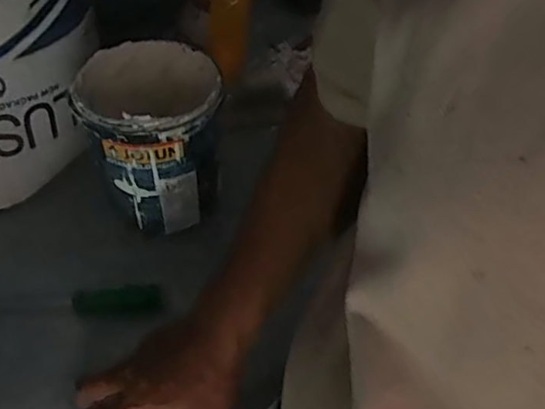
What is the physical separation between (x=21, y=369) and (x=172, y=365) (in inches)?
7.73

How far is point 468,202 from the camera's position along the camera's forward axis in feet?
0.590

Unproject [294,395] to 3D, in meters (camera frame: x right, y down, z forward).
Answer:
(0.012, 0.100, 0.298)

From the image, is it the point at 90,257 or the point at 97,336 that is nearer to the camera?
the point at 97,336

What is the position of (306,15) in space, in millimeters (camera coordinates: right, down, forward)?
(58, -328, 1022)

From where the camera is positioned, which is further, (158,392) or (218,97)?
(218,97)

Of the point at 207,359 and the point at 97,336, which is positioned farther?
the point at 97,336

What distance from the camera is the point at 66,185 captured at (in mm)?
716

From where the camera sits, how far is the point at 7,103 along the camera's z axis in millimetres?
615

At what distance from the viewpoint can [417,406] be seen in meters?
0.234

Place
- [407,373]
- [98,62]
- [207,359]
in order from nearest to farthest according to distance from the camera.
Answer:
[407,373]
[207,359]
[98,62]

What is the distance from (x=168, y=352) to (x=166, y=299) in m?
0.139

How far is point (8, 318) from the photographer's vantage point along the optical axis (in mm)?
583

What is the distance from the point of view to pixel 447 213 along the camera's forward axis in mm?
187

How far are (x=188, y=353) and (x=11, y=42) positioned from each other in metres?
0.364

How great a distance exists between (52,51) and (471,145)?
1.817 feet

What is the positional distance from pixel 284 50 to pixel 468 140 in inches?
32.23

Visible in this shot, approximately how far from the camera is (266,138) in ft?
2.626

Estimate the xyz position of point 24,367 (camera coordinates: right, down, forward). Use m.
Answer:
(-0.243, 0.160, 0.549)

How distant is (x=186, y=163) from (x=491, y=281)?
46.0cm

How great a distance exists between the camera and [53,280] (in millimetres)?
623

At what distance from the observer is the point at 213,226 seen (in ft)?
2.104

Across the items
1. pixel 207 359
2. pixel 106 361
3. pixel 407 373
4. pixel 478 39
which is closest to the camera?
pixel 478 39
